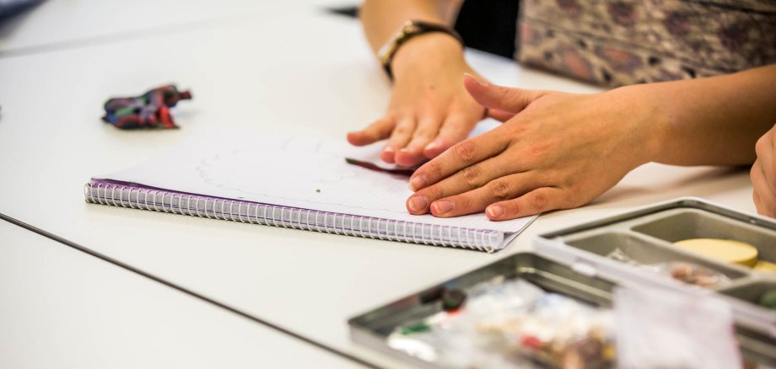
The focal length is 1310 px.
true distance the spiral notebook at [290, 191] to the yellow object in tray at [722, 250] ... 0.27 meters
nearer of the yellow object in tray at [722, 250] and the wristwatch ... The yellow object in tray
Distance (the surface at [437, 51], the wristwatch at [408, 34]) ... 0.05 meters
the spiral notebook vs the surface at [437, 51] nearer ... The spiral notebook
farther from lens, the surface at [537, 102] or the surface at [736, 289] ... The surface at [537, 102]
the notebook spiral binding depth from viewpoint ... 0.80 meters
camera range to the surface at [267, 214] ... 0.80 meters
